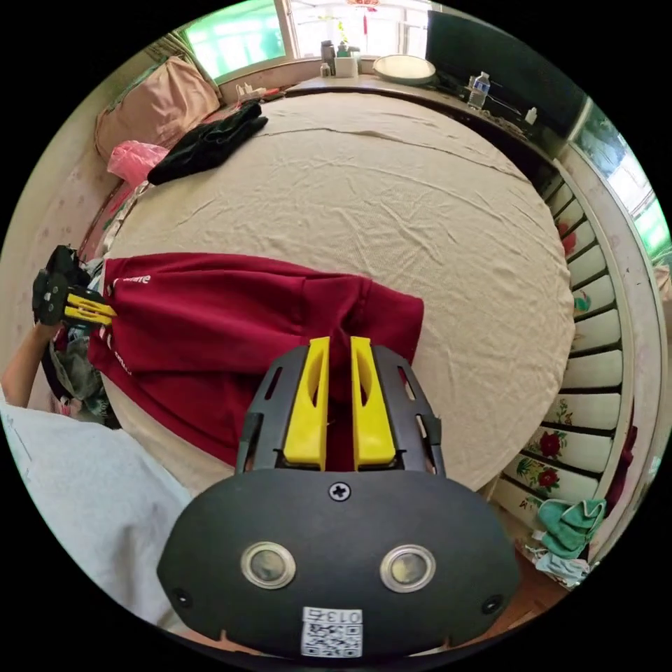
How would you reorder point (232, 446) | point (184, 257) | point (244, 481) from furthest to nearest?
point (184, 257)
point (232, 446)
point (244, 481)

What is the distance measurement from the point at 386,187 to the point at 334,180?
82 millimetres

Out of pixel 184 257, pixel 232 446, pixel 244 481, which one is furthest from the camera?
pixel 184 257

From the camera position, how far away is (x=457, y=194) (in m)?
0.24

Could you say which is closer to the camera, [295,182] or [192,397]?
[192,397]

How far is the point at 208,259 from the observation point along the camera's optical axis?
21.4cm

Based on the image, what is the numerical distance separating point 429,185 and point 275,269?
28.5cm

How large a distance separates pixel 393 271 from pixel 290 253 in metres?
0.13

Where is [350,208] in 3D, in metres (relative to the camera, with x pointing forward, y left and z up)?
(0.236, -0.019, 0.185)

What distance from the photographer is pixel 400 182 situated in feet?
0.80

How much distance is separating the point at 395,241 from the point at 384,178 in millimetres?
137

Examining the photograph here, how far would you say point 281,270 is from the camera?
0.665 ft

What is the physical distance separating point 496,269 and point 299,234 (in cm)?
27.8

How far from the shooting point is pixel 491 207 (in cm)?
23.0

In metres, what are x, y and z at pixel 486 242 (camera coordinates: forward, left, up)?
(0.218, -0.222, 0.148)

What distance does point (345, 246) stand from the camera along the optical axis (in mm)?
225

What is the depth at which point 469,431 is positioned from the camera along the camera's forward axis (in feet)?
0.60

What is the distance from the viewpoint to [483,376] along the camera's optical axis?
191mm

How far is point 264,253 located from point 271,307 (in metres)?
0.09

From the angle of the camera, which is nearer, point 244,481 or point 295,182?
point 244,481

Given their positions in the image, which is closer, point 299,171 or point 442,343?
point 442,343

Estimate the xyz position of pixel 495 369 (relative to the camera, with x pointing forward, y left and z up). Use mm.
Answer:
(191, -192, -33)

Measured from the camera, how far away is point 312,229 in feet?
0.76
